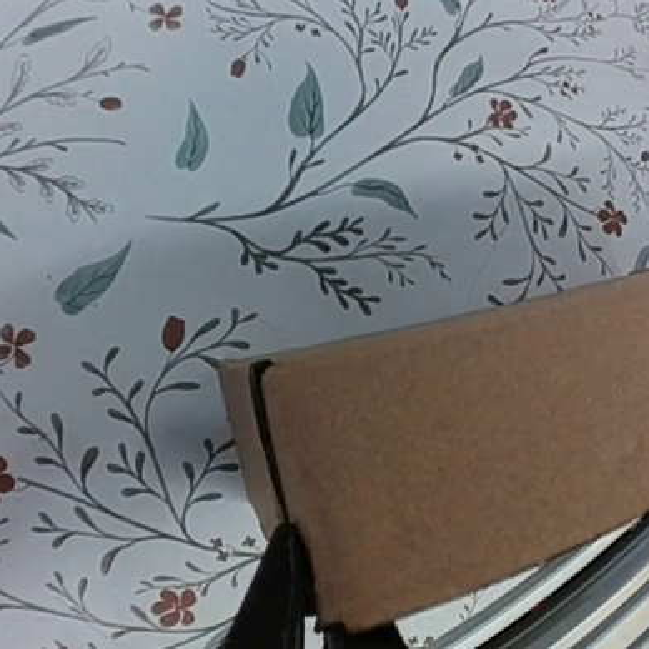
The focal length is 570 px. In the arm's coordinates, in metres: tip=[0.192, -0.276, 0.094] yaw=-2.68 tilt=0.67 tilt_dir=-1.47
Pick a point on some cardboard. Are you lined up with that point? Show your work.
Cardboard: pixel (456, 451)
Going straight down, the gripper lands at: (241, 466)
Gap right in the picture ≈ 0.018 m
Gap up in the picture ≈ 0.020 m
Picture right, in the arm's axes = (cos(yaw), sin(yaw)) = (cos(-2.68), sin(-2.68)) = (-0.895, -0.445)
Picture up, in the arm's axes = (-sin(yaw), cos(yaw)) = (0.445, -0.895)
Move = gap right · picture right + gap up · picture up = 0.018 · (-0.895, -0.445) + 0.020 · (0.445, -0.895) = (-0.007, -0.026) m
New position = tip + move = (0.192, -0.276) + (-0.007, -0.026) = (0.185, -0.302) m
Length of the move = √((-0.007)² + (-0.026)²) = 0.027 m
Lined up (within 0.02 m)? 0.027 ≥ 0.02, so no
